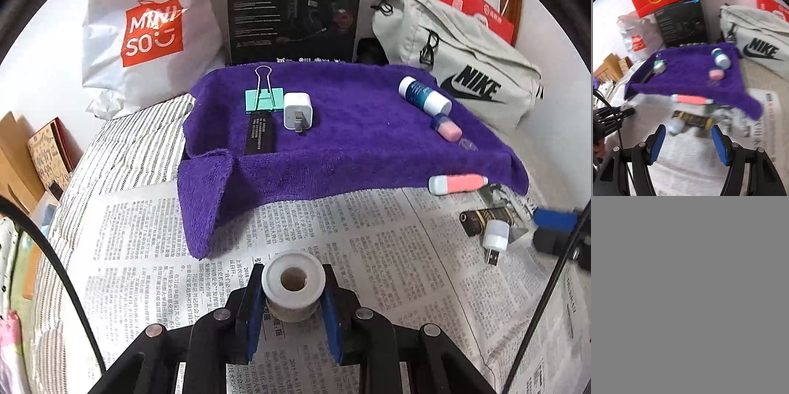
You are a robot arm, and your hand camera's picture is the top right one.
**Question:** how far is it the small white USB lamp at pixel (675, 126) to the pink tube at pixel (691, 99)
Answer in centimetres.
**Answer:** 6.3 cm

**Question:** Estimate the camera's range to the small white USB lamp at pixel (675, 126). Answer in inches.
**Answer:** 6.0 in

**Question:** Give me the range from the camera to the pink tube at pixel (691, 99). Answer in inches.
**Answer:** 7.4 in

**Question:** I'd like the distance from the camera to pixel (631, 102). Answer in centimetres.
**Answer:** 24.6 cm

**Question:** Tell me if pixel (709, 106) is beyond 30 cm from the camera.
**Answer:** no

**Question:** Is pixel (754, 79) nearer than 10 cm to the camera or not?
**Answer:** no

